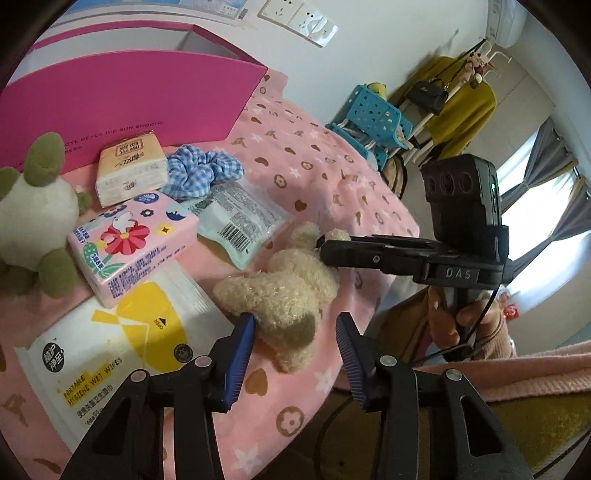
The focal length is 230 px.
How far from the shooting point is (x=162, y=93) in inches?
5.09

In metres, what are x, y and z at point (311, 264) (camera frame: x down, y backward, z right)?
(0.004, -0.151, 0.010)

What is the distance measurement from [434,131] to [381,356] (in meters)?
1.223

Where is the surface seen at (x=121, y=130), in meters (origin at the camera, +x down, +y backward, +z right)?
(-0.111, -0.129, -0.151)

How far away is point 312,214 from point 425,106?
1062 mm

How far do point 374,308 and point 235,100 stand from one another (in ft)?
0.867

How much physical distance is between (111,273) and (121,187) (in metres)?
0.069

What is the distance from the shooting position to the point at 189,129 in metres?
0.192

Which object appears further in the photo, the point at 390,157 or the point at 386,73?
the point at 390,157

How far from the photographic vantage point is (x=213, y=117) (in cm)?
19.9

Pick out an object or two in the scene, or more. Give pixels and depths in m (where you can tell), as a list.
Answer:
- tissue packs (133, 240): 0.098 m
- bed (332, 173): 0.329 m
- blue gingham scrunchie (201, 171): 0.163 m
- magenta box (122, 99)
- wet wipes pack (110, 354)
- pale sachet (240, 221): 0.176 m

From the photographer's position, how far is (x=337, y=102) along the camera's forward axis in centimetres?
73.2

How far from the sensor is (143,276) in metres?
0.103

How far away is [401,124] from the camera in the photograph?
888mm

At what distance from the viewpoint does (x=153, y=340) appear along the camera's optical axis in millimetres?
100

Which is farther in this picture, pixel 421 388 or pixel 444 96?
pixel 444 96

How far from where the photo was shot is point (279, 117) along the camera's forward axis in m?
0.357

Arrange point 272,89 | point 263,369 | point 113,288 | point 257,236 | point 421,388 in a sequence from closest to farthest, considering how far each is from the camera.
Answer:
point 421,388
point 113,288
point 263,369
point 257,236
point 272,89
